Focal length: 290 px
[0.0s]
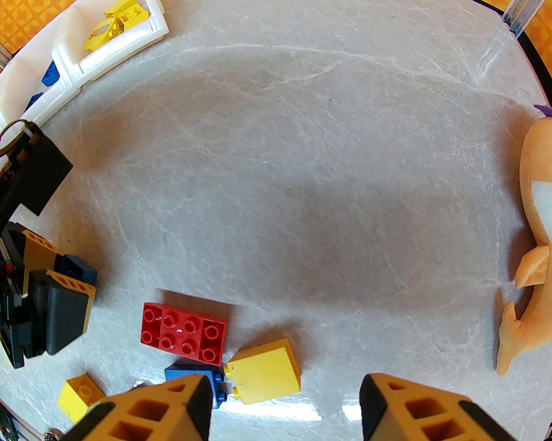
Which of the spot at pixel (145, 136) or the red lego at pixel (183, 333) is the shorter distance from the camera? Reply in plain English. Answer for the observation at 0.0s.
Looking at the spot at pixel (145, 136) and the red lego at pixel (183, 333), what sits nearer the lens is the red lego at pixel (183, 333).
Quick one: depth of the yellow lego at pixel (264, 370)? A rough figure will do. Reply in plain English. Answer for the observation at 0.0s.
The camera sees the yellow lego at pixel (264, 370) at a depth of 0.16 metres.
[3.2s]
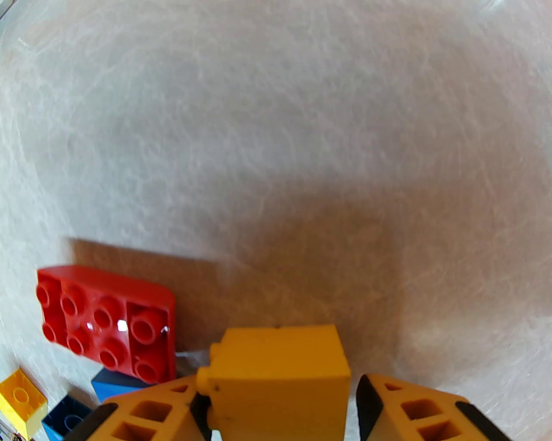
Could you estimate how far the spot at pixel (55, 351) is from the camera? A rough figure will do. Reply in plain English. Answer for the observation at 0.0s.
Looking through the camera, the spot at pixel (55, 351) is about 0.14 metres away.
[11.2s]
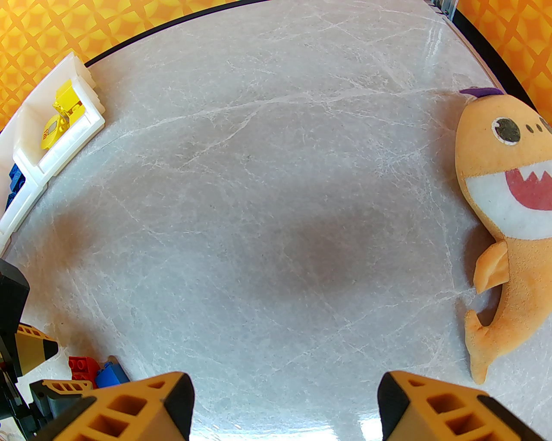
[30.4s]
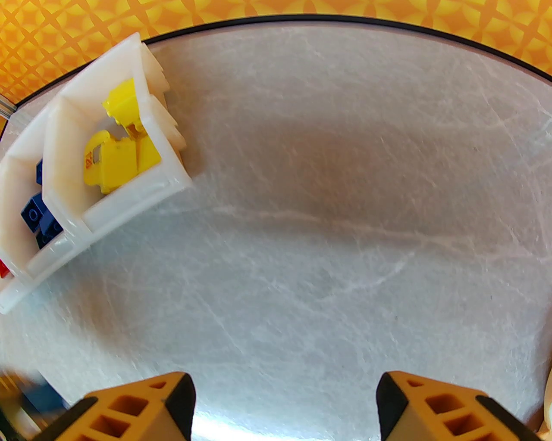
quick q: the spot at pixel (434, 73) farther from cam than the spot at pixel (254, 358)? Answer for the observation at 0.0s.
Yes
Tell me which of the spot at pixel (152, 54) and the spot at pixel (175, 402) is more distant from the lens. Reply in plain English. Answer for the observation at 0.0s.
Given the spot at pixel (152, 54) and the spot at pixel (175, 402), the farther one from the lens is the spot at pixel (152, 54).
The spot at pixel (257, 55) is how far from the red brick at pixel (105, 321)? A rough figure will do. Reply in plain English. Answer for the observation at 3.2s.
Between the red brick at pixel (105, 321) and the spot at pixel (257, 55), the distance is 0.11 metres.
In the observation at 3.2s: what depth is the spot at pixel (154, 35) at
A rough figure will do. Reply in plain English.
The z-distance from the camera to the spot at pixel (154, 35) is 0.09 metres.
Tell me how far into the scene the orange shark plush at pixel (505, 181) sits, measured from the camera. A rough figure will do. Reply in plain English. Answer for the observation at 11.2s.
The distance between the lens and the orange shark plush at pixel (505, 181) is 0.15 metres.
